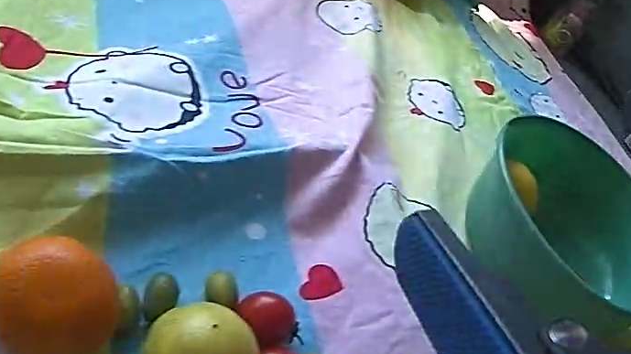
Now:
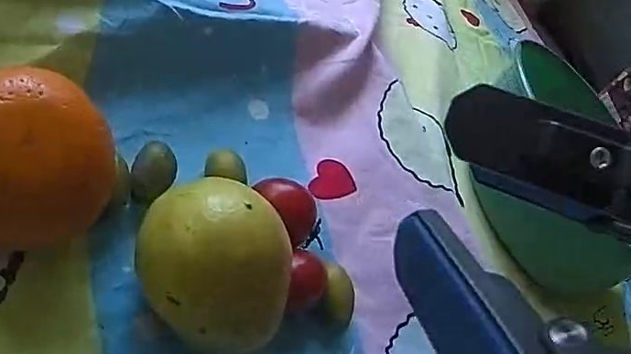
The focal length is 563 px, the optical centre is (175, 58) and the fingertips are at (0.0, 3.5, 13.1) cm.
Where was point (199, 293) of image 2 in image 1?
out of view
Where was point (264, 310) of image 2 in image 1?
out of view
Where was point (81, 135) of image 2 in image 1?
[91, 286]
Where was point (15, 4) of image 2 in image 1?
[42, 177]
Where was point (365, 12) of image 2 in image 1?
[356, 122]
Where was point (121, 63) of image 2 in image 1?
[133, 212]
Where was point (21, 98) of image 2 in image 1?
[43, 264]
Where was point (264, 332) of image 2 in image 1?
out of view
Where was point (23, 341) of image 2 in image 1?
out of view
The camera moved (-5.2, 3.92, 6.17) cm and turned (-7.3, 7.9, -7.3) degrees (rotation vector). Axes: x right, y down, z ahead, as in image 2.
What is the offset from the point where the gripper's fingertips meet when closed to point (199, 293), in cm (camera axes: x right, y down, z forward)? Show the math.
Same point in image 1: out of view, so can't triangulate
Depth ≈ 16.4 cm
Right of the camera ≈ 0.8 cm
Down from the camera ≈ 7.3 cm
From the fingertips = (right, down, depth) - fingertips = (0.8, 7.3, 16.4) - (0.0, 3.5, 13.1) = (0.8, 3.8, 3.3) cm
Between the fingers? no
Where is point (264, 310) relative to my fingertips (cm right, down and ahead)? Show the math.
Same point in image 1: out of view, so can't triangulate
Depth ≈ 17.0 cm
Right of the camera ≈ 2.9 cm
Down from the camera ≈ 8.3 cm
From the fingertips = (right, down, depth) - fingertips = (2.9, 8.3, 17.0) - (0.0, 3.5, 13.1) = (2.9, 4.8, 3.9) cm
Between the fingers? no
